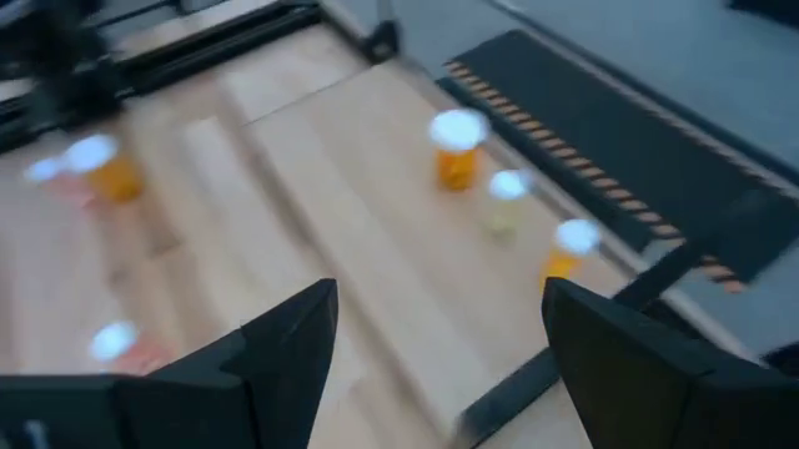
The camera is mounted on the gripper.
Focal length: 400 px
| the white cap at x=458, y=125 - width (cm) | 5 |
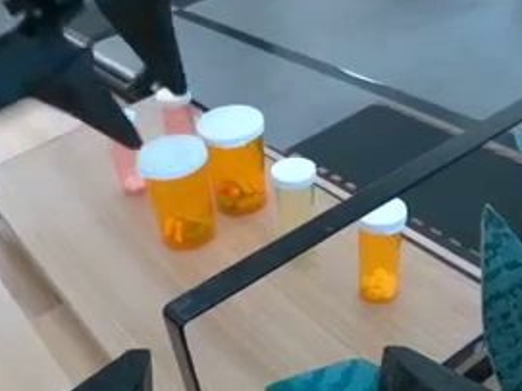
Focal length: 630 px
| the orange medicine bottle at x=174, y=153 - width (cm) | 4 |
